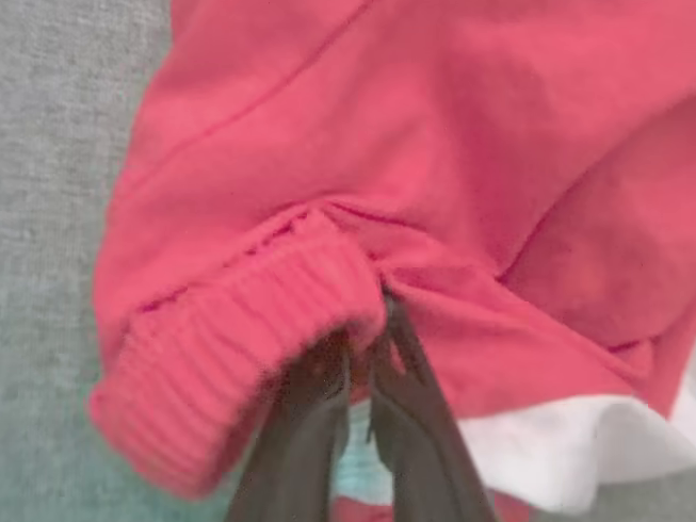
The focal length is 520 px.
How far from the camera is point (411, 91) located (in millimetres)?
100

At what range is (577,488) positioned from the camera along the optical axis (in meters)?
0.100

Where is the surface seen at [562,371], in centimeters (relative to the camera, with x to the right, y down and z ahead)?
(4.3, 2.2, 10.3)

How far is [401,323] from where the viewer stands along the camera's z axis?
0.092 meters

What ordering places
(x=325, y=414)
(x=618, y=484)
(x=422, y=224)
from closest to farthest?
(x=325, y=414), (x=422, y=224), (x=618, y=484)

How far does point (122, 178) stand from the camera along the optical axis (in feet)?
0.298

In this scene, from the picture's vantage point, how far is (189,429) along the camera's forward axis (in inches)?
2.96

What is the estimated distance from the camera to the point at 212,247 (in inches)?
3.49

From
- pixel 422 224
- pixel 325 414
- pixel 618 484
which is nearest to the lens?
pixel 325 414

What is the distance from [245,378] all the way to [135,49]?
0.073m

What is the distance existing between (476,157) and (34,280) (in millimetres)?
86

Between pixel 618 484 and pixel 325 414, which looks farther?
pixel 618 484

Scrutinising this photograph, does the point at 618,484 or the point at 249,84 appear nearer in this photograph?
the point at 249,84

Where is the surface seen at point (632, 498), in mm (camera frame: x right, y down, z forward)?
(80, 67, 142)

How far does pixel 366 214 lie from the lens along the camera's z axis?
0.100 metres

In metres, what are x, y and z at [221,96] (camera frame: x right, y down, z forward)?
(-0.022, -0.029, 0.090)

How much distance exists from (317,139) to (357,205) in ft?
0.047

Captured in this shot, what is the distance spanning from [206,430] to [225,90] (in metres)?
0.056

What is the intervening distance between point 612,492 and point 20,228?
155 mm

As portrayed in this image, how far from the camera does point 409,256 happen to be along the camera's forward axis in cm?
10.2

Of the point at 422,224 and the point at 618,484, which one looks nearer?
the point at 422,224

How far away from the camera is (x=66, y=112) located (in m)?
0.099

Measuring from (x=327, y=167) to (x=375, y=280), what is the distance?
0.022 meters
